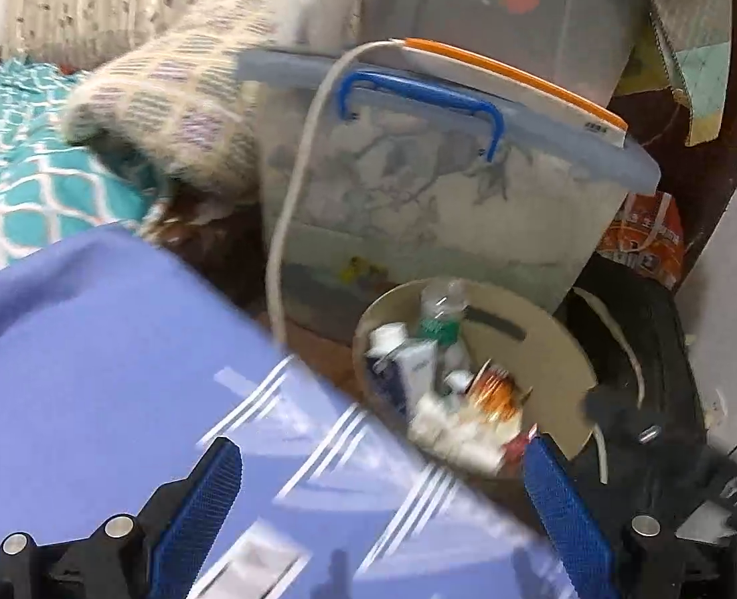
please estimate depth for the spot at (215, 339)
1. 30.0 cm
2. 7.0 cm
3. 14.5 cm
1
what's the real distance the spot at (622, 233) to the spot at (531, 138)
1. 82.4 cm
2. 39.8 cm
1
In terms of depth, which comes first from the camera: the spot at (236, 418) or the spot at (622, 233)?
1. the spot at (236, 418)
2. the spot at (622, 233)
1
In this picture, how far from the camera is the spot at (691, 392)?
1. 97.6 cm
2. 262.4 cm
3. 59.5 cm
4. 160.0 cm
3
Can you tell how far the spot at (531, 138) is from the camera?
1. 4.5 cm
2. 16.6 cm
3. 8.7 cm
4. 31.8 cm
4
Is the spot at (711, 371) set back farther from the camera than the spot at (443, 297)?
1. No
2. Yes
2
